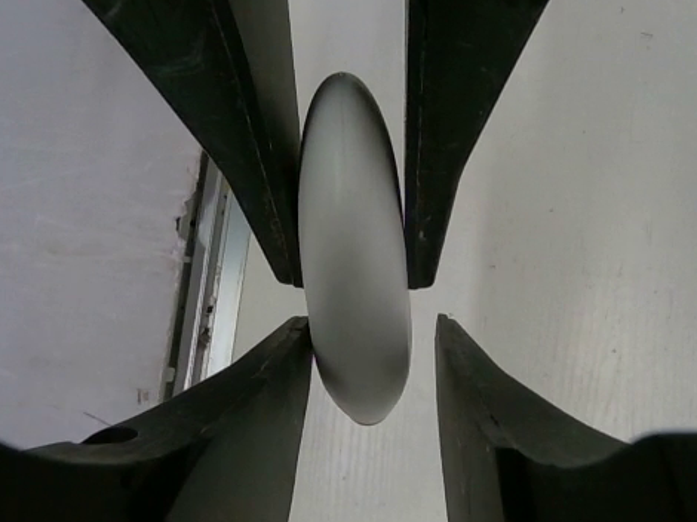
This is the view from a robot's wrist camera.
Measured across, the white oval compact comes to 0.020 m.
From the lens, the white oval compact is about 0.103 m away.
